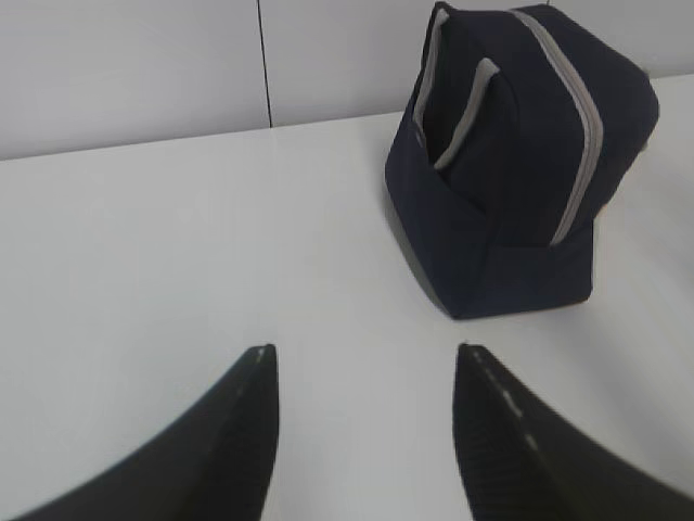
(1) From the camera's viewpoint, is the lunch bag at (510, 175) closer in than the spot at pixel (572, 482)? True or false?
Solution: false
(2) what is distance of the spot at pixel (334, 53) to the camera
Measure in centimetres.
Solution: I'd estimate 63.4 cm.
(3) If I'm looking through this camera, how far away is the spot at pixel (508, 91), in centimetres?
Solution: Estimated at 33.6 cm.
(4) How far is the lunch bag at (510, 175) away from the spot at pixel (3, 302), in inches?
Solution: Looks like 16.5 in.
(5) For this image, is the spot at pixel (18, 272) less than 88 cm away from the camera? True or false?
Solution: true
